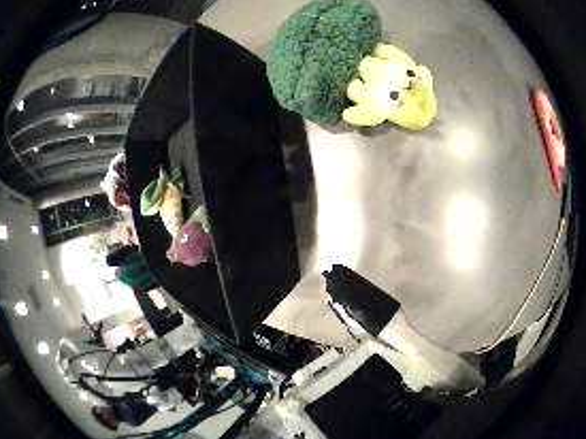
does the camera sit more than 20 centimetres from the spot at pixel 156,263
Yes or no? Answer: Yes.
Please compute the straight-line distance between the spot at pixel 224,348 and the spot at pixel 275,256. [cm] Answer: 45.5
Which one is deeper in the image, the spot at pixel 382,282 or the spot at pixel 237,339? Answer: spot at pixel 382,282
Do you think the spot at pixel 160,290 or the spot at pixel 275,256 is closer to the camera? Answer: spot at pixel 275,256
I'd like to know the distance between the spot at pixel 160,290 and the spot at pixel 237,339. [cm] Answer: 314.6
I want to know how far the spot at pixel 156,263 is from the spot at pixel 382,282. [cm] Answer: 53.4
